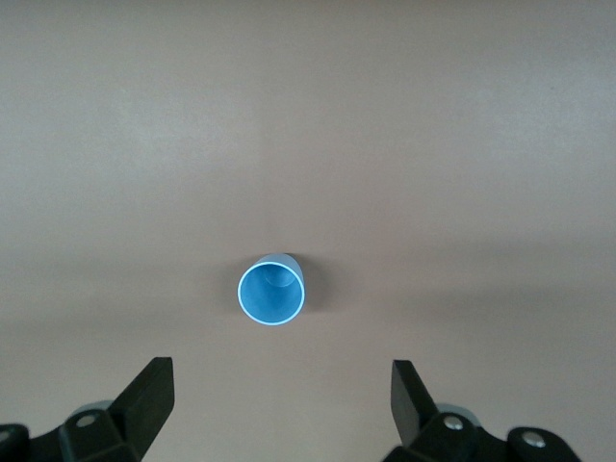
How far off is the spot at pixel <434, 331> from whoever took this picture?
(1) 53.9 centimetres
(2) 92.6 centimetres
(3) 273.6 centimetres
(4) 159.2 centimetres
(1)

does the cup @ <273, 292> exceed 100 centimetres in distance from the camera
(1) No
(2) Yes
(1)

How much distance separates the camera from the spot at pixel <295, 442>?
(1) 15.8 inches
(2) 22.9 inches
(2)

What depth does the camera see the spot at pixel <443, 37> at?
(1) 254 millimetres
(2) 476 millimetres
(2)

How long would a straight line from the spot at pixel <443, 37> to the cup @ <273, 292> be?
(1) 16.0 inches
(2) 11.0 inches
(1)

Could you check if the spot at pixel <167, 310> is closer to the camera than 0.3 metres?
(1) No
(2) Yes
(1)

